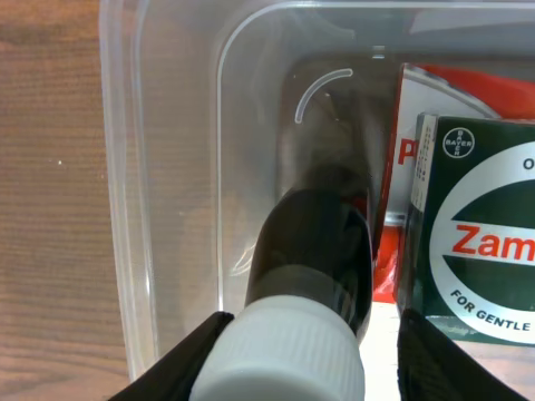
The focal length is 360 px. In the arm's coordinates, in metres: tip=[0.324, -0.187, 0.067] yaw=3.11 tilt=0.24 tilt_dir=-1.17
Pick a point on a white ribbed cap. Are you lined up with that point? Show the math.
White ribbed cap: pixel (283, 357)
Going straight down, the gripper lands at: (321, 235)
Error right in the image ≈ 0.000 m
Error up in the image ≈ 0.017 m, ignoring height (the point only appears below the landing spot because of the viewpoint)
Image right, in the arm's axes = (cos(yaw), sin(yaw)) = (cos(3.11), sin(3.11)) = (-1.000, 0.032)
Image up, in the arm's axes = (-sin(yaw), cos(yaw)) = (-0.032, -1.000)
Move = error right × image right + error up × image up = 0.000 × (-1.000, 0.032) + 0.017 × (-0.032, -1.000) = (-0.001, -0.017) m
Goal = tip + move = (0.324, -0.187) + (-0.001, -0.017) = (0.323, -0.204) m
Distance to move = √((-0.001)² + (-0.017)²) = 0.017 m
Lined up (within 0.02 m)? 0.017 < 0.02, so yes
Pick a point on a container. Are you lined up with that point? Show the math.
Container: pixel (229, 70)
Going straight down, the gripper lands at: (321, 235)
Error right in the image ≈ -0.041 m
Error up in the image ≈ 0.073 m
Image right, in the arm's axes = (cos(yaw), sin(yaw)) = (cos(3.11), sin(3.11)) = (-1.000, 0.032)
Image up, in the arm's axes = (-sin(yaw), cos(yaw)) = (-0.032, -1.000)
Move = error right × image right + error up × image up = -0.041 × (-1.000, 0.032) + 0.073 × (-0.032, -1.000) = (0.039, -0.074) m
Goal = tip + move = (0.324, -0.187) + (0.039, -0.074) = (0.363, -0.261) m
Distance to move = √(0.039² + (-0.074)²) = 0.084 m
Lined up (within 0.02 m)? 0.084 ≥ 0.02, so no
